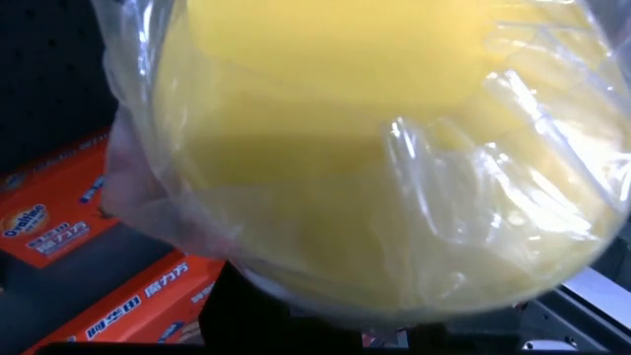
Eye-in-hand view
* **estimated depth of pixel (x=27, y=126):** 0.30 m
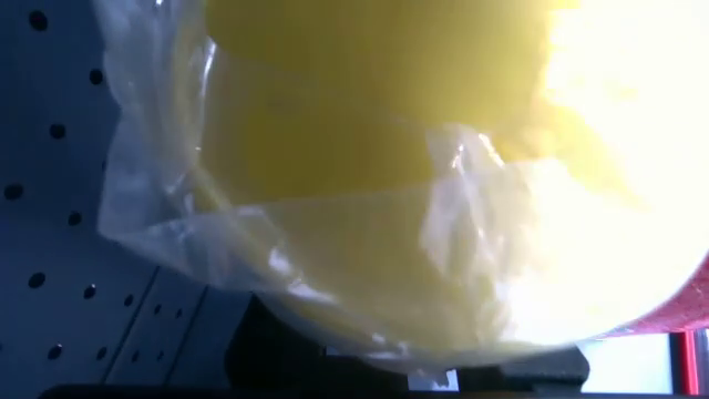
* **estimated depth of pixel (x=22, y=288):** 0.13 m
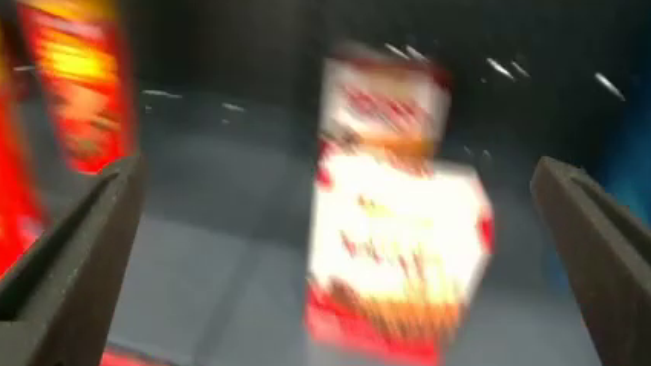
* **estimated depth of pixel (x=251, y=209):** 0.50 m
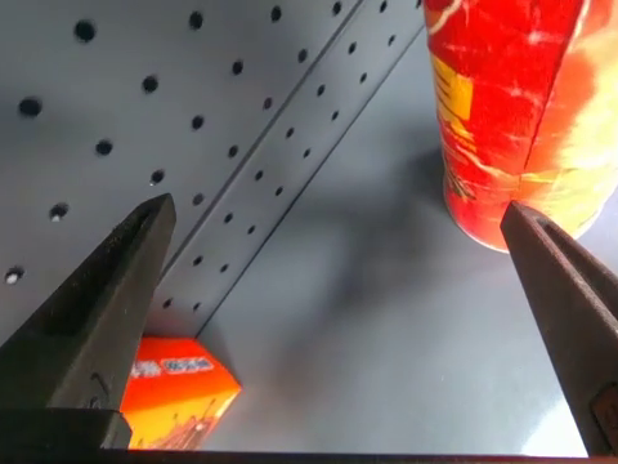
* **estimated depth of pixel (x=262, y=121):** 0.18 m
